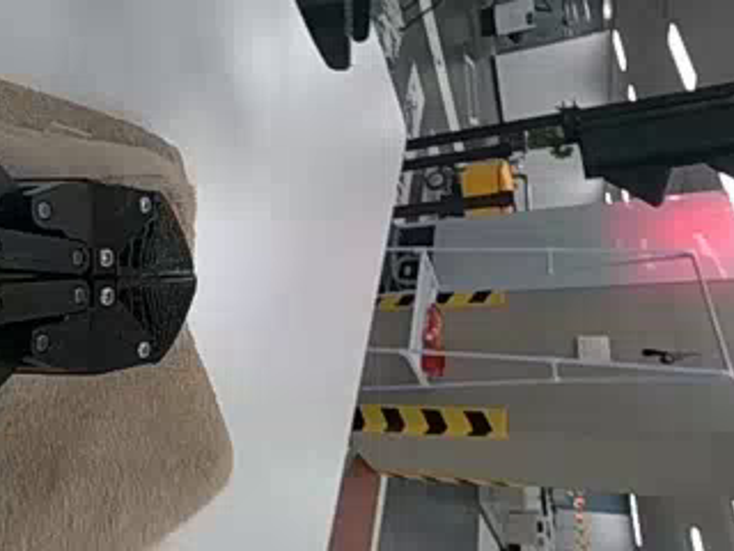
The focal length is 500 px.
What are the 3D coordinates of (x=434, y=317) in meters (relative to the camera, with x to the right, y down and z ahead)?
(0.297, 0.187, 2.206)

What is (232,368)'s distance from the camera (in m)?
0.387

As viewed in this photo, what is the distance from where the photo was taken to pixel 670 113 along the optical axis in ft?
5.905

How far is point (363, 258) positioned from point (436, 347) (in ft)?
5.376

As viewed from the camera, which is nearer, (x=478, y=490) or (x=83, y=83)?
(x=83, y=83)

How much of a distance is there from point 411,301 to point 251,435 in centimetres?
220.2

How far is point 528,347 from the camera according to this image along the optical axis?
2232 millimetres

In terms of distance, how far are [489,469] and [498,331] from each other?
0.710 m

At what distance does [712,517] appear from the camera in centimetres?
629.0

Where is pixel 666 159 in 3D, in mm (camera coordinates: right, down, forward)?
(1101, -426, 1832)

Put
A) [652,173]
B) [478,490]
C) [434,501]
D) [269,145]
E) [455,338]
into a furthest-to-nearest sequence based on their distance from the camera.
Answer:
1. [478,490]
2. [434,501]
3. [455,338]
4. [652,173]
5. [269,145]

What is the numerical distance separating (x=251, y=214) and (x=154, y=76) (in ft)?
0.437

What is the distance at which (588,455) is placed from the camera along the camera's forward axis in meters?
2.133

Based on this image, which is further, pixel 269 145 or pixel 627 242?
pixel 627 242

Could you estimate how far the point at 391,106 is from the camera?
0.793 m

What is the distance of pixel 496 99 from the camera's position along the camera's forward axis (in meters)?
7.964

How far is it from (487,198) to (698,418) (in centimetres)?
116.8

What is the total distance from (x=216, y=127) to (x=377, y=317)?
224.4 cm

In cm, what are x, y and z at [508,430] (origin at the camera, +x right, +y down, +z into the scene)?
(58.4, 64.3, 207.0)

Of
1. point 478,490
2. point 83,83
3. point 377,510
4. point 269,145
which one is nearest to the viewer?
point 83,83

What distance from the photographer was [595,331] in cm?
217.3

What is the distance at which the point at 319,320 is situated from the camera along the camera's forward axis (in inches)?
20.74
